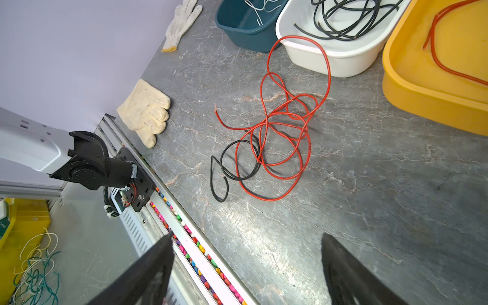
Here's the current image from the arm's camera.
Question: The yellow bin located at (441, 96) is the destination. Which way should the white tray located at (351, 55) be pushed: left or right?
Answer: right

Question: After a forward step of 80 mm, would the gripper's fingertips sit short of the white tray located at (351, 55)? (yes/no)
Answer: yes

